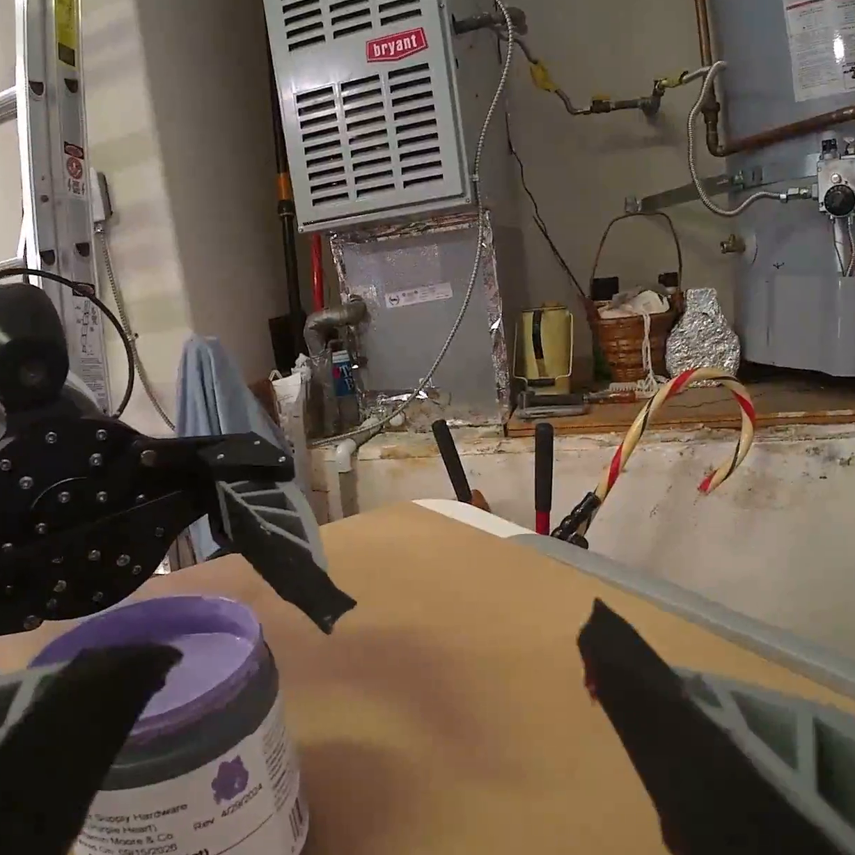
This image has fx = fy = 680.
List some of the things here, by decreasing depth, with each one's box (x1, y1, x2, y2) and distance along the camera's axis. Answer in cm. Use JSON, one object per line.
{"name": "wicker basket", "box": [588, 304, 678, 384], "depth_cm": 148.6}
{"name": "crumpled foil", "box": [665, 288, 742, 375], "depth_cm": 143.7}
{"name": "blue cloth", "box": [176, 336, 290, 560], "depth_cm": 116.9}

